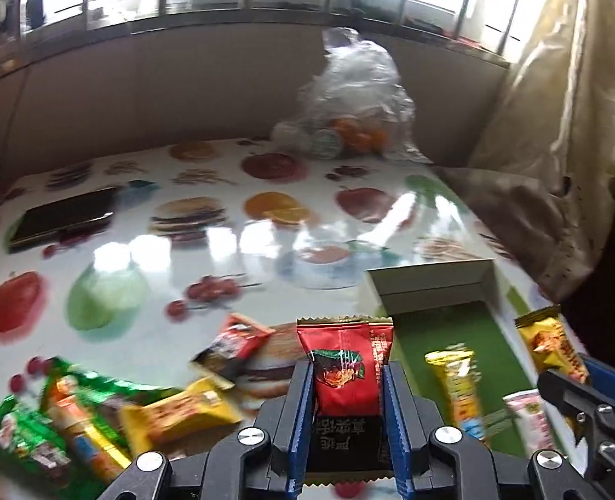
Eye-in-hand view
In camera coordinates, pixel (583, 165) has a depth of 48.7 centimetres.
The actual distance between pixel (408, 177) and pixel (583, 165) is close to 38.9 centimetres.
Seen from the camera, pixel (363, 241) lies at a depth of 36.7 centimetres.
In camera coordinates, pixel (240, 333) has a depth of 25.3 centimetres.
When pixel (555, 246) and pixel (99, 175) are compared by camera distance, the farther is pixel (555, 246).
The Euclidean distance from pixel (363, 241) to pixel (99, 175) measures 40.8 centimetres.
